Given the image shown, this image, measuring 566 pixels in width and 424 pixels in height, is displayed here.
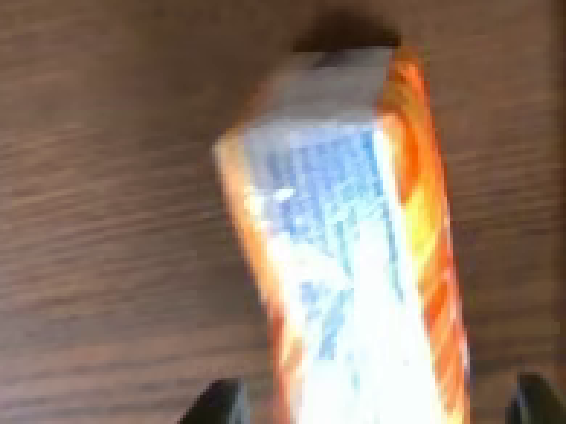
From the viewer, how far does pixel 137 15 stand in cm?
17.2

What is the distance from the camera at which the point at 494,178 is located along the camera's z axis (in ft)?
0.563

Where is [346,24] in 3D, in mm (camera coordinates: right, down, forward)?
(12, -34, 166)

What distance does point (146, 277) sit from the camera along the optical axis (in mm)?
191

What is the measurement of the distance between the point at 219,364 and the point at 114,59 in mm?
64

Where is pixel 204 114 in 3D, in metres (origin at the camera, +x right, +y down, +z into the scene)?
(-0.014, -0.018, 0.177)

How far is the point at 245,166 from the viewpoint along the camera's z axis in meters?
0.119

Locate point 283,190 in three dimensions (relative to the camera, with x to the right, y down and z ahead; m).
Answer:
(0.000, -0.003, 0.118)

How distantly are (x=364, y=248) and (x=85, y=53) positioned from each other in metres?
0.082

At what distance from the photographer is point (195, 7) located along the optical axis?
170mm

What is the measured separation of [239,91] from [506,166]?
0.051 m

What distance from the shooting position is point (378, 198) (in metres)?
0.116

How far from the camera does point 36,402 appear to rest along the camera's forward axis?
205mm

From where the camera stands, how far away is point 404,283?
119mm

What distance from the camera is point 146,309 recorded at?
0.634 ft

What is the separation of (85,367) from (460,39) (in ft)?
0.329
